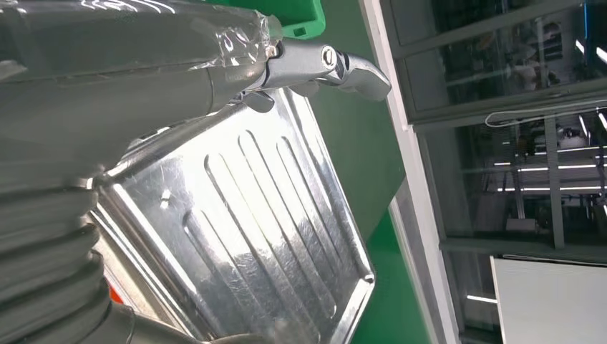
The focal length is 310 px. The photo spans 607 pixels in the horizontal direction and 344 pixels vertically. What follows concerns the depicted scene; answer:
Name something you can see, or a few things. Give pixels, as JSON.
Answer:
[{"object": "tray", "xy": [265, 223]}]

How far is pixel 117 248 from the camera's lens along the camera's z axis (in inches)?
6.81
